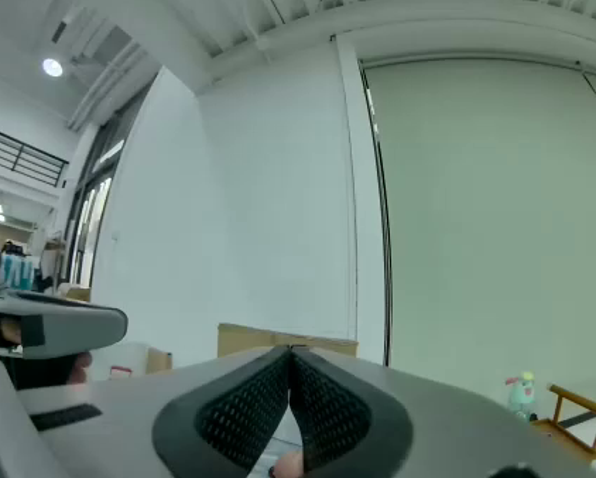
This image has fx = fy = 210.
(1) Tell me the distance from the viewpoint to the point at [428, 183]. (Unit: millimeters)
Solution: About 922 millimeters.
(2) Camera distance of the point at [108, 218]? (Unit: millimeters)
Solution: About 1649 millimeters.
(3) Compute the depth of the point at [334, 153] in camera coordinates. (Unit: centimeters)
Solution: About 92.6 centimeters.
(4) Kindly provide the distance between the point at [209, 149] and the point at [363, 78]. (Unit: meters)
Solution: About 1.124 meters.
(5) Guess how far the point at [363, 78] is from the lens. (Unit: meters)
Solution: About 1.191 meters.
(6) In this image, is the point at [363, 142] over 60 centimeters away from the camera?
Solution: Yes.
